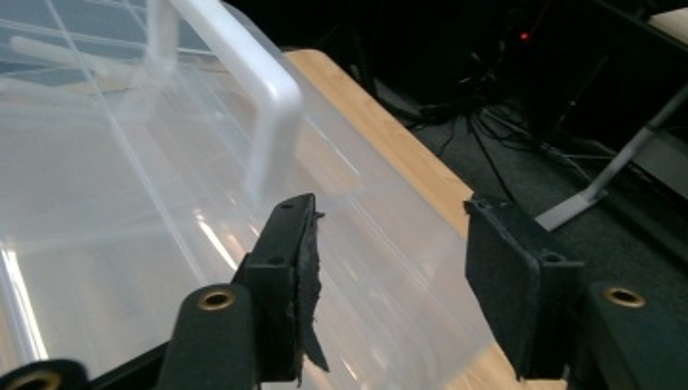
Q: does pixel [660, 111] sit further than 2.9 m away from the lens
(yes/no)
A: no
Q: please estimate depth for pixel [289, 25]
Tell me briefly.
A: Somewhere near 1.49 m.
Q: What distance is pixel [677, 173] from the camera at? Tell me briefly.
A: About 1.34 m from the camera.
Q: what's the real distance pixel [289, 25] to pixel [652, 182]
Tell me briefly.
A: 1.64 m or so.
Q: I need the depth offset of pixel [364, 43] relative to pixel [667, 62], please. Tell me briefly.
A: 0.75 m behind.
Q: Estimate, in the real 3D scene, the distance from pixel [660, 111] to pixel [677, 173]. Tell me briefly.
A: I'd say 0.22 m.
